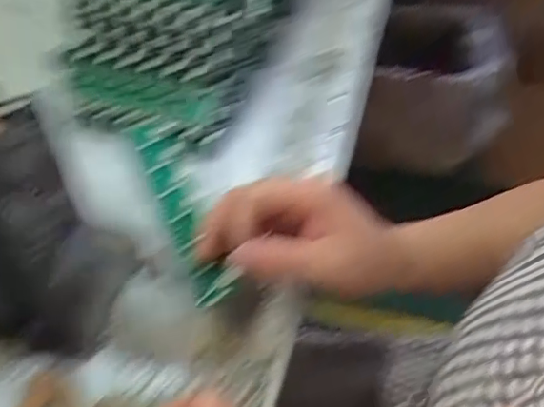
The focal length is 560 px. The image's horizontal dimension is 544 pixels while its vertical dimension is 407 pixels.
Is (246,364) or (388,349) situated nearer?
(246,364)

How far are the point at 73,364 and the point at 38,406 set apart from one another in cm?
3.0

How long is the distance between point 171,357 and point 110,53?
25.4 cm

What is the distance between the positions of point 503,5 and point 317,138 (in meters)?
1.00

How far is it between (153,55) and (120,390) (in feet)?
0.85

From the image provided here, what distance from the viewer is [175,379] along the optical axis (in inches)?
13.23

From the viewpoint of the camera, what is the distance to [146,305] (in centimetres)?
35.2

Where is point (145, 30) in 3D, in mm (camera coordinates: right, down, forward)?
(-101, -138, 444)

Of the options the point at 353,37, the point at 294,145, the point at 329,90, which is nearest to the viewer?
the point at 294,145

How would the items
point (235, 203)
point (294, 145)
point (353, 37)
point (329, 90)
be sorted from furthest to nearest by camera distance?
point (353, 37) > point (329, 90) > point (294, 145) > point (235, 203)

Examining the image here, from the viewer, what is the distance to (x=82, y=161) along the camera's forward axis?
0.44 m

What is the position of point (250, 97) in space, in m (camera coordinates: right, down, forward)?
(-0.019, -0.092, 0.481)

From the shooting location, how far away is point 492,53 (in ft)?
4.08

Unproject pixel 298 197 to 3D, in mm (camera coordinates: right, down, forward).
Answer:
(16, -4, 331)

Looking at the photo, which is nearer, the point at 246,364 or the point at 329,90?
the point at 246,364

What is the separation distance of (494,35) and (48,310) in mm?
1182

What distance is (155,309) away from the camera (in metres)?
0.35

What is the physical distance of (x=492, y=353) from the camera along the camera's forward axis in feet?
1.18

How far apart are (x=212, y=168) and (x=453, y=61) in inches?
36.56

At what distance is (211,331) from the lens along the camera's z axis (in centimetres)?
34.8

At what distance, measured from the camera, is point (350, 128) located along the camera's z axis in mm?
477

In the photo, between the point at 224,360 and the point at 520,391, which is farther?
the point at 224,360

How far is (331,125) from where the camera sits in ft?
1.58
